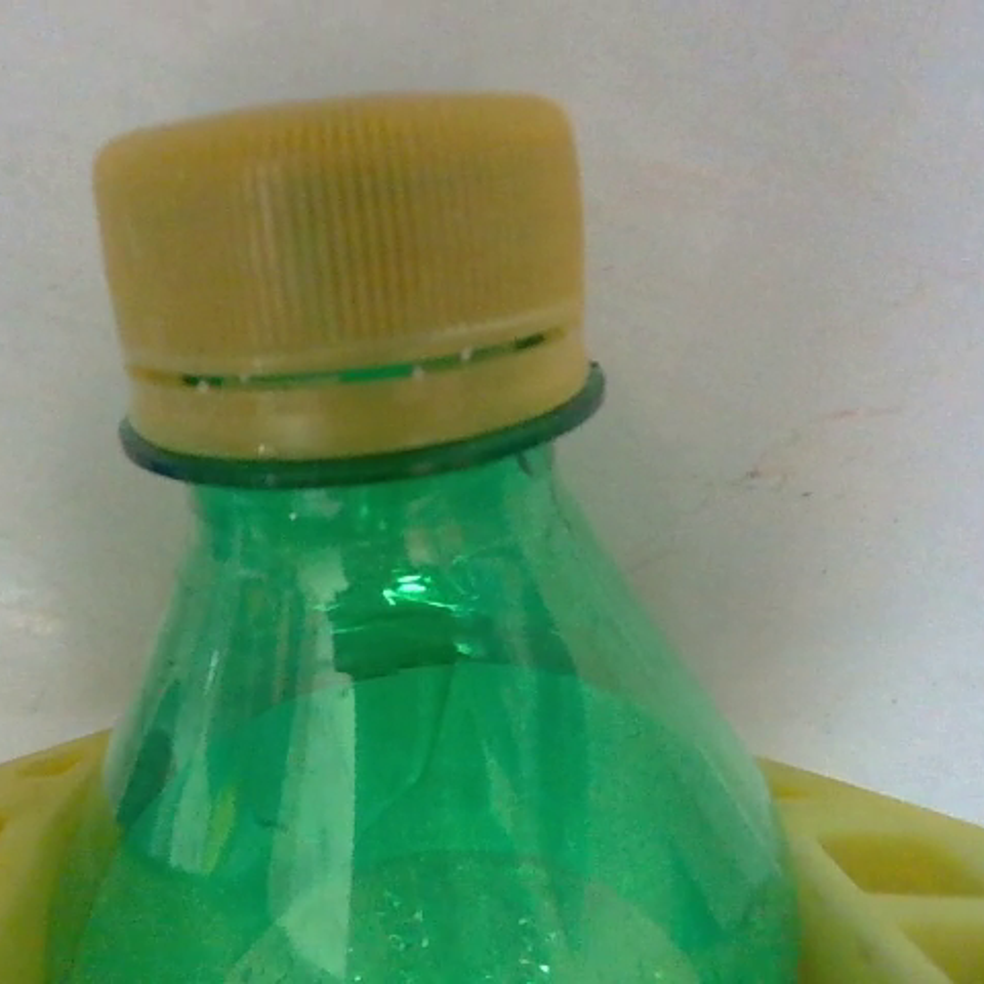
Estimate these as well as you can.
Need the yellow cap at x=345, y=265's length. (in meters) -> 0.048 m
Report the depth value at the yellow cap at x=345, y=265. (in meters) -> 0.072 m
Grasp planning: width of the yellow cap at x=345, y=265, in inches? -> 1.3 in
